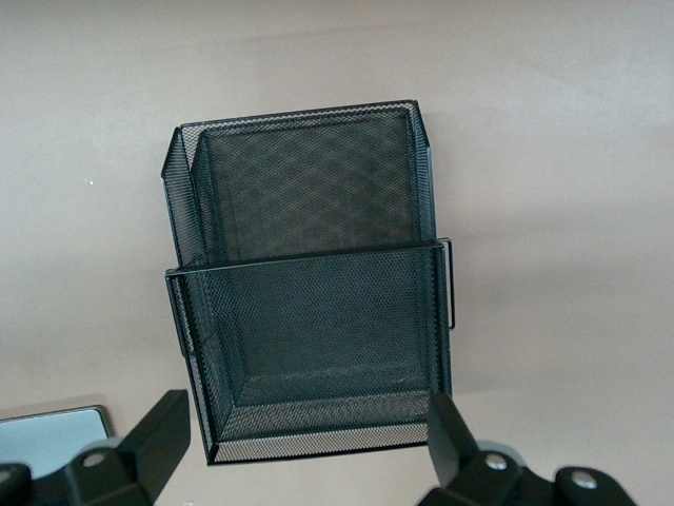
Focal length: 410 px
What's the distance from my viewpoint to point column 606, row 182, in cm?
49.2 cm
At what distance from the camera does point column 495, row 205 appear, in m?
0.498 m
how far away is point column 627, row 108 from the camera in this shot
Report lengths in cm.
47.4 cm
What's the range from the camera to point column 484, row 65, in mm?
464 mm
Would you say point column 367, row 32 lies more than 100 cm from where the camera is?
no
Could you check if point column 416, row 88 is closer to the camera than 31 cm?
no
